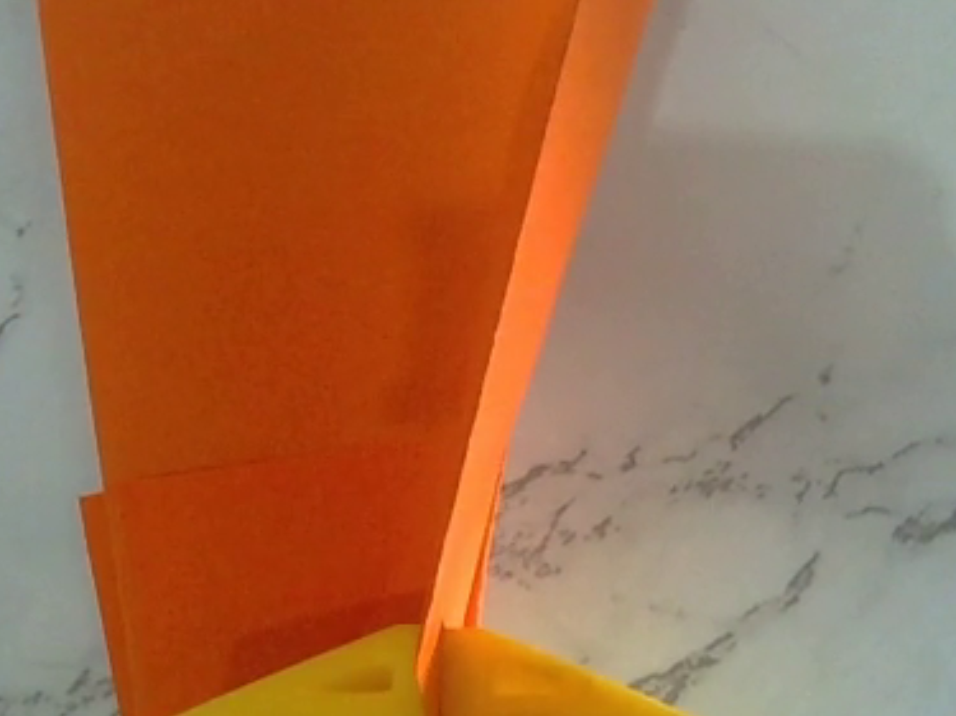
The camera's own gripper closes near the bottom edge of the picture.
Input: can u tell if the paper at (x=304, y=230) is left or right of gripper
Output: left
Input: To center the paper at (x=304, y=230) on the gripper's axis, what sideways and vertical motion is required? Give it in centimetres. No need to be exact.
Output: left: 2 and up: 3
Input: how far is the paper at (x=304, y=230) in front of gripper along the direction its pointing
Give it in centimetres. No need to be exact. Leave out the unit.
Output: 3
